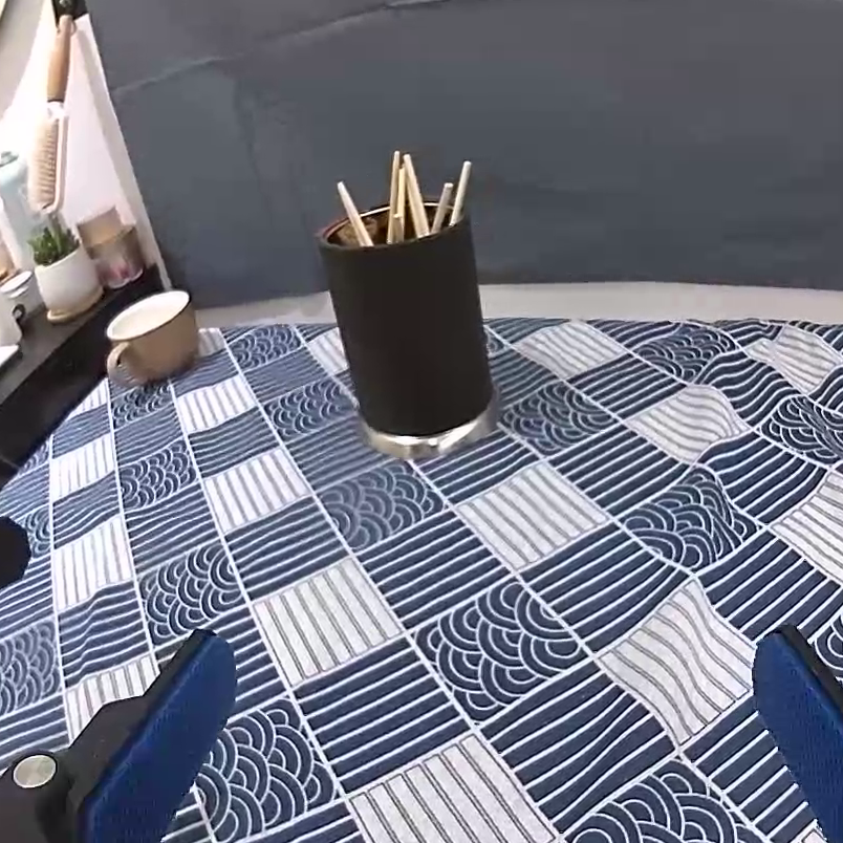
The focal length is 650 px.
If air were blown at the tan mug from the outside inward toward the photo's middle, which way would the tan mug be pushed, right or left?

Right

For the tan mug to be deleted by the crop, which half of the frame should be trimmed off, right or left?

Left

